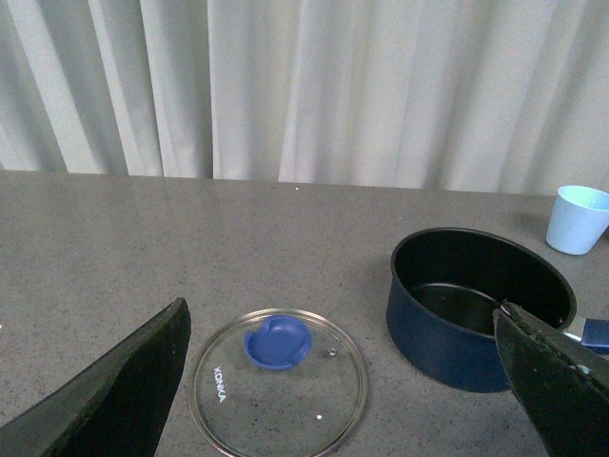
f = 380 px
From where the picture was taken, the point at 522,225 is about 62 centimetres away.
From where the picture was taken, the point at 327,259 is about 53 centimetres away.
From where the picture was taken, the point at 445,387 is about 35 centimetres away.
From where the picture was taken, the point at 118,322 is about 42 centimetres away.
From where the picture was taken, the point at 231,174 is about 75 centimetres away.
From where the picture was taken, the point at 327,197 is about 69 centimetres away.
